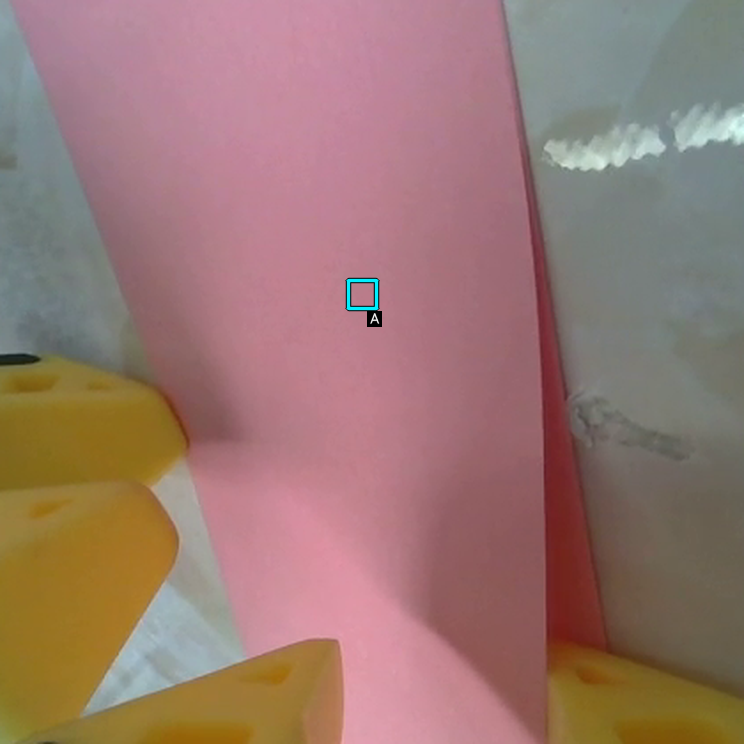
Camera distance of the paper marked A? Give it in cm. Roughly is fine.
9 cm
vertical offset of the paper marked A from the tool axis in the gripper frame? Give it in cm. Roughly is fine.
up: 5 cm
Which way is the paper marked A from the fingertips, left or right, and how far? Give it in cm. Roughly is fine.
left: 1 cm
